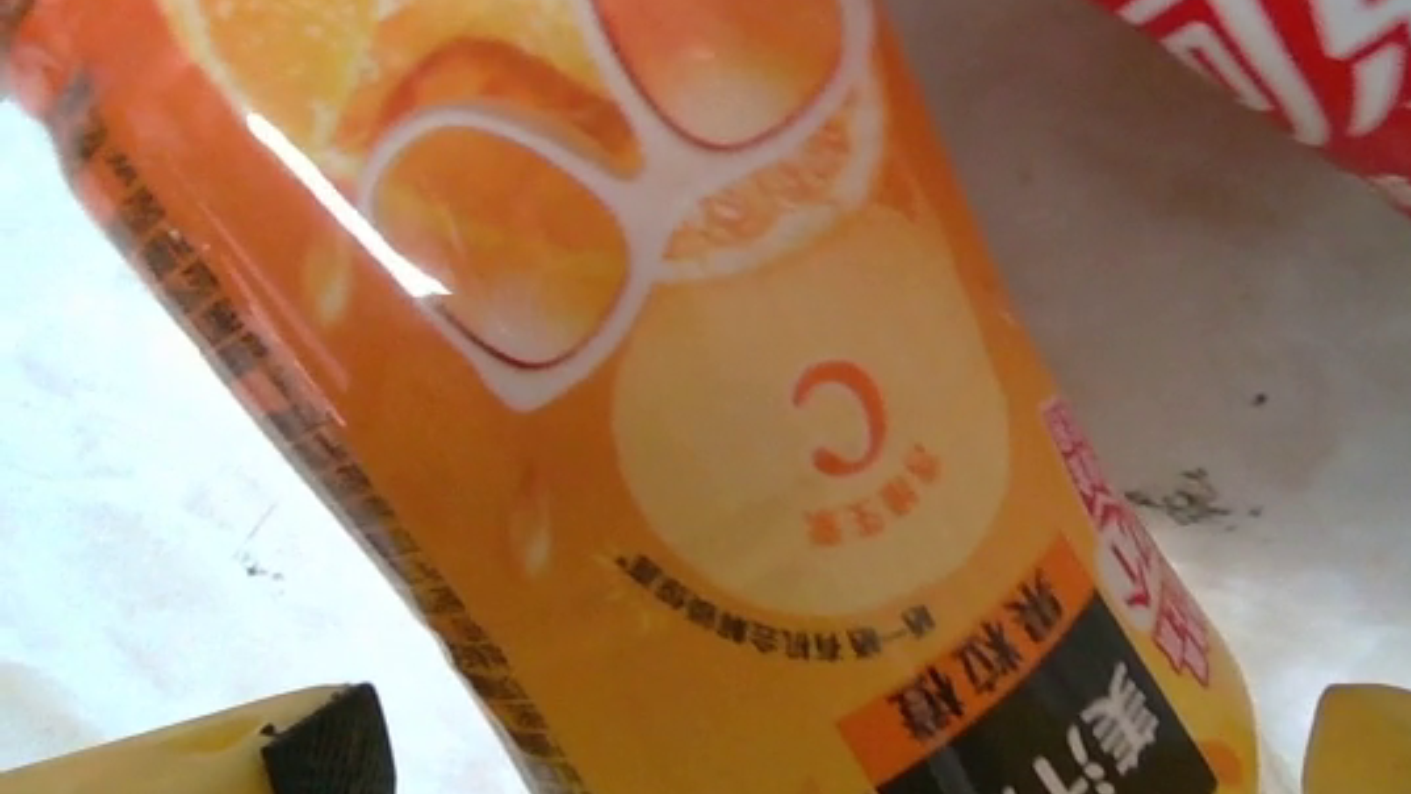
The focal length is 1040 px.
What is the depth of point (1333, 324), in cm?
11.7
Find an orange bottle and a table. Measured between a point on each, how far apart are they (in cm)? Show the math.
Orange bottle: at (739, 364), depth ≈ 6.0 cm
Table: at (106, 498), depth ≈ 13.3 cm
Difference in the image plane ≈ 9.2 cm
Depth difference = 13.3 - 6.0 = 7.3 cm
Total distance = sqrt(difference in the image plane^2 + depth difference^2) = sqrt(9.2^2 + 7.3^2) = 11.7 cm
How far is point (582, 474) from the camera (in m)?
0.06
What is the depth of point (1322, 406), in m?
0.12
